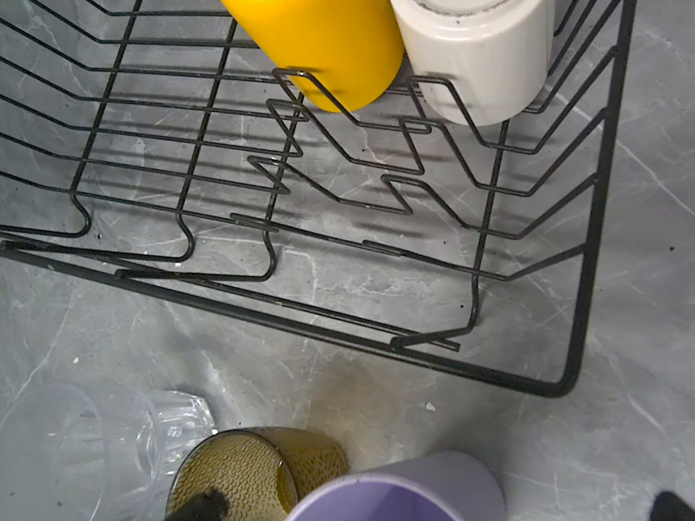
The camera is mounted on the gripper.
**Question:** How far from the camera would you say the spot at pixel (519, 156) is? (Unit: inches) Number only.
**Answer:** 10.9

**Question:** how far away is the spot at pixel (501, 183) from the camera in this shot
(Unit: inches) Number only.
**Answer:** 10.9

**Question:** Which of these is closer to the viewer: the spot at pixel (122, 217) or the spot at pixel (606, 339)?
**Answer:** spot at pixel (606, 339)

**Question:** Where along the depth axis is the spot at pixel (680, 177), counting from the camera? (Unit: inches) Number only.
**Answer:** 9.1

